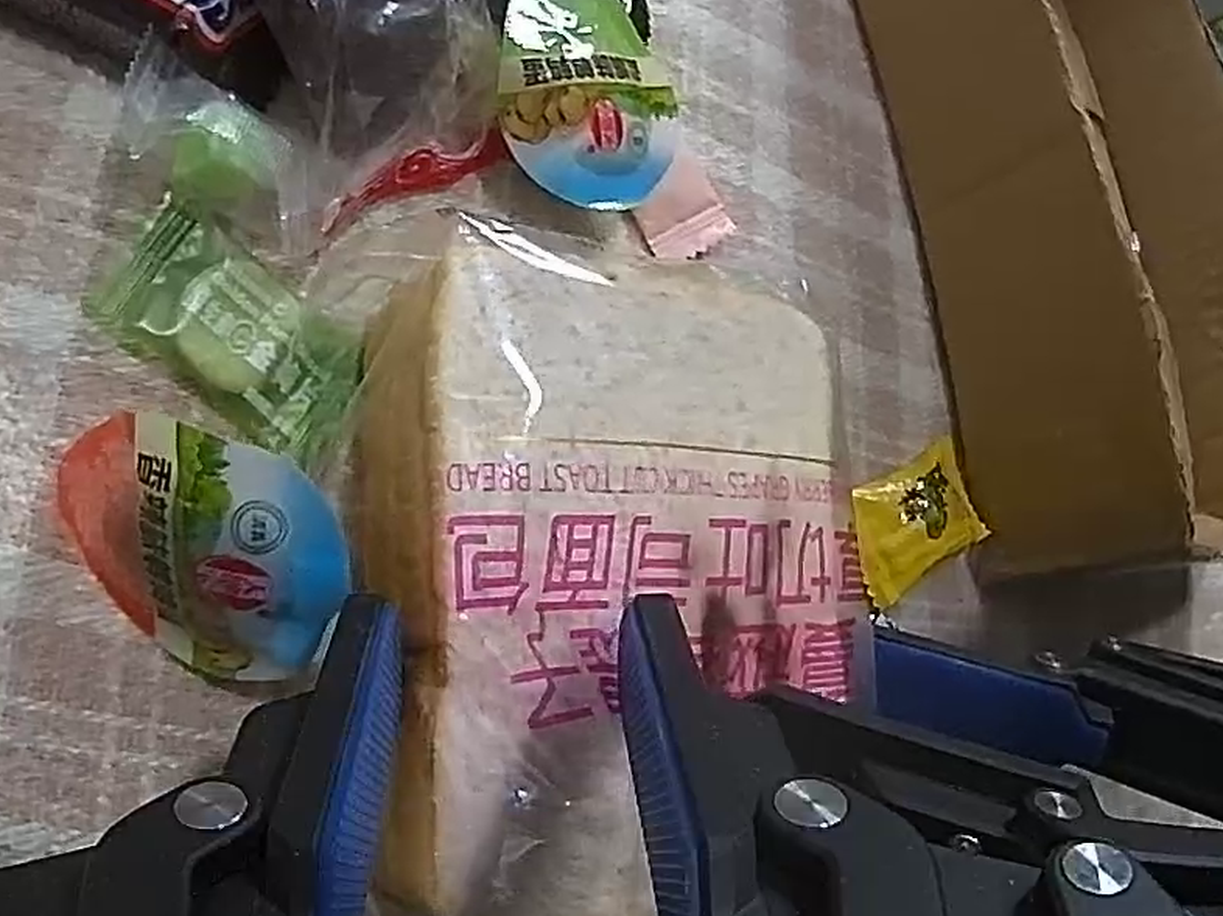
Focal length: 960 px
(1) After rotating the frame by 180°, which direction from the small green packet near [196, 302], right or left, would you look to find the yellow packet near [914, 520]?
Solution: Left
(2) Suppose the small green packet near [196, 302] and the yellow packet near [914, 520] swapped positions. From the camera's view, which side of the yellow packet near [914, 520] would the small green packet near [196, 302] sit on, right or left?
Solution: Right
